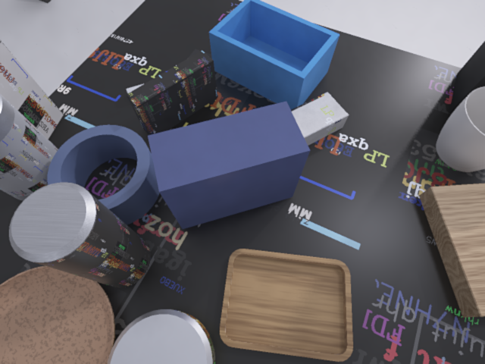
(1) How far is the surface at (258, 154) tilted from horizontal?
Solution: 0°
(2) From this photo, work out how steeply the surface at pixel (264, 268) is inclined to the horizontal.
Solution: 0°
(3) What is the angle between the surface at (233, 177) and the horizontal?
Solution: 90°
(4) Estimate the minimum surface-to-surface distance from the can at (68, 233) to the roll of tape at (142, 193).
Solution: 0.012 metres
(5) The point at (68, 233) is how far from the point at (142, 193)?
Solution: 0.121 metres
